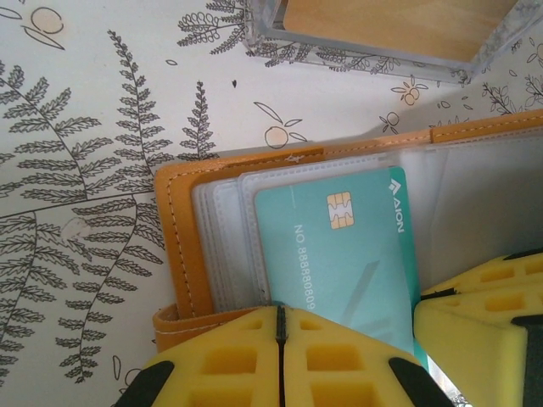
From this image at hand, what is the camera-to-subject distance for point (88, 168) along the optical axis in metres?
0.09

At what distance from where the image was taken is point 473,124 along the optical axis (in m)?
0.12

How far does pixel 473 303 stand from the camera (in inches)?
3.81

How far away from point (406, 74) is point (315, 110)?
1.85 inches

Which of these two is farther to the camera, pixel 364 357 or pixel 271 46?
pixel 271 46

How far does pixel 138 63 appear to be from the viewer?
0.324ft

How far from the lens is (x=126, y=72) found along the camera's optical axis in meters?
0.10

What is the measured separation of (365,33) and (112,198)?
99 millimetres

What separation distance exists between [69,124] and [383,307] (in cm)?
11.2

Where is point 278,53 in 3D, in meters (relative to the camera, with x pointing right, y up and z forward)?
(0.002, 0.053, 0.115)

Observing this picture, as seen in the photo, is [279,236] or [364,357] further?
[279,236]

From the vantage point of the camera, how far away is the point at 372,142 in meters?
0.12

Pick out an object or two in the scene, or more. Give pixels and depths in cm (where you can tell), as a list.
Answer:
- orange-tan card [390, 21]: 11.2 cm
- orange card holder [182, 246]: 9.7 cm
- clear tray [280, 38]
- teal credit card [339, 254]: 10.5 cm

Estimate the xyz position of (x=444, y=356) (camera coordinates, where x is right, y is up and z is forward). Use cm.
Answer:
(5.3, -4.8, 10.2)

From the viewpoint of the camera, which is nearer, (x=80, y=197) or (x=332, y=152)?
(x=80, y=197)

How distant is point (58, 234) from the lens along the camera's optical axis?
0.297 ft

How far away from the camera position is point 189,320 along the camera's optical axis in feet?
0.30

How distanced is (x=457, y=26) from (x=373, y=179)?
0.07 metres
